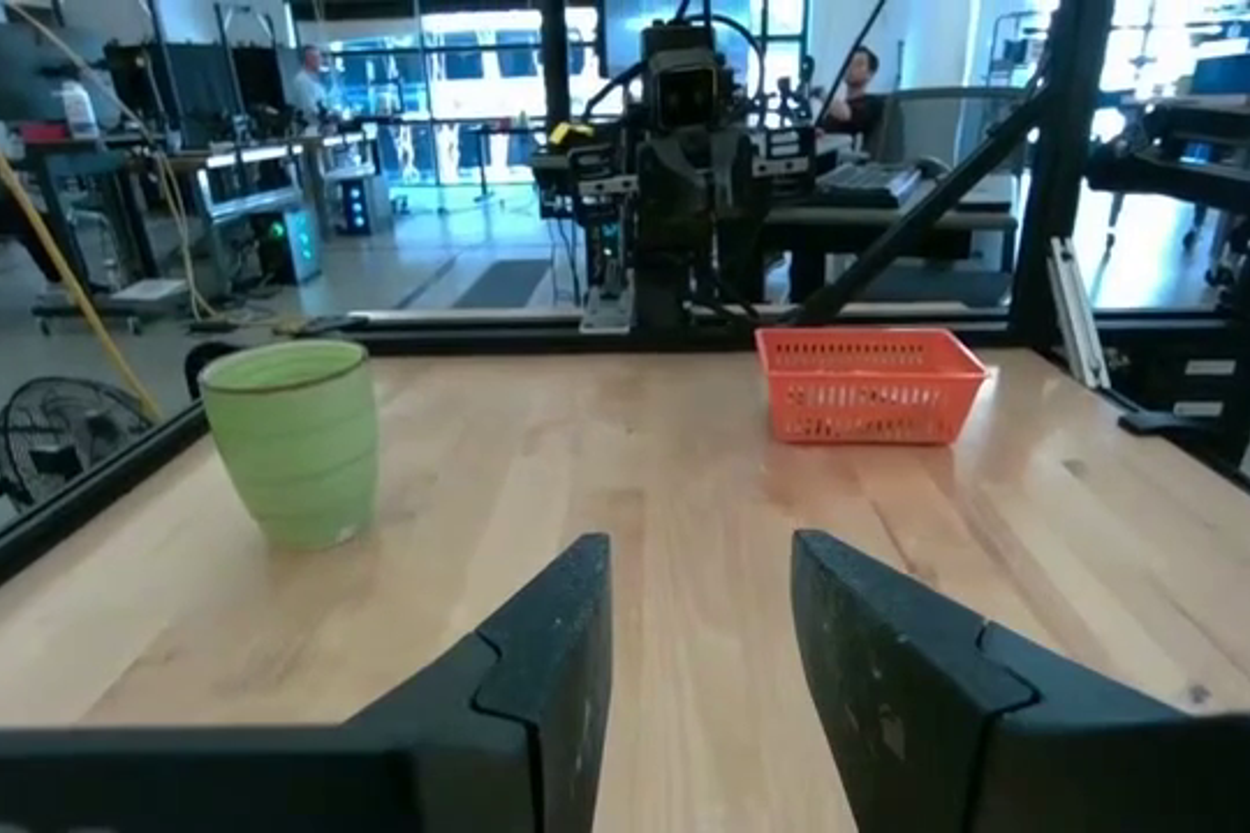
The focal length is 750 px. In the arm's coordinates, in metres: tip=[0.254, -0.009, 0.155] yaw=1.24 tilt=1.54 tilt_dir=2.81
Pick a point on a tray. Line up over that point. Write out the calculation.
Tray: pixel (871, 380)
Going straight down, the gripper lands: below the picture
Error right in the picture ≈ 0.153 m
Error up in the picture ≈ 0.391 m
Picture right, in the arm's axes = (cos(yaw), sin(yaw)) = (cos(1.24), sin(1.24)) = (0.325, 0.946)
Picture up, in the arm's axes = (-sin(yaw), cos(yaw)) = (-0.946, 0.325)
Move = error right × picture right + error up × picture up = 0.153 × (0.325, 0.946) + 0.391 × (-0.946, 0.325) = (-0.320, 0.272) m
New position = tip + move = (0.254, -0.009) + (-0.320, 0.272) = (-0.066, 0.263) m
Length of the move = √((-0.320)² + 0.272²) = 0.420 m
Lined up already (within 0.02 m)? 0.420 ≥ 0.02, so no
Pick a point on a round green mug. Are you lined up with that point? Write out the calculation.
Round green mug: pixel (297, 440)
Going straight down, the gripper lands: below the picture
Error right in the picture ≈ -0.184 m
Error up in the picture ≈ 0.261 m
Picture right, in the arm's axes = (cos(yaw), sin(yaw)) = (cos(1.24), sin(1.24)) = (0.325, 0.946)
Picture up, in the arm's axes = (-sin(yaw), cos(yaw)) = (-0.946, 0.325)
Move = error right × picture right + error up × picture up = -0.184 × (0.325, 0.946) + 0.261 × (-0.946, 0.325) = (-0.307, -0.089) m
New position = tip + move = (0.254, -0.009) + (-0.307, -0.089) = (-0.053, -0.098) m
Length of the move = √((-0.307)² + (-0.089)²) = 0.320 m
Lined up (within 0.02 m)? 0.320 ≥ 0.02, so no
